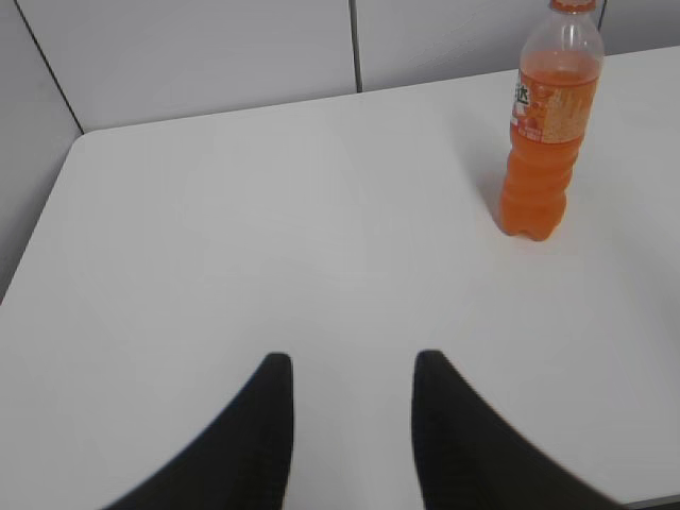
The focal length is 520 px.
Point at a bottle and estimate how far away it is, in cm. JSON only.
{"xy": [545, 138], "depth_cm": 42.7}
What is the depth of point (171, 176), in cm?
64.7
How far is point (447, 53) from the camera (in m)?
0.759
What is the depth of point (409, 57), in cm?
75.4
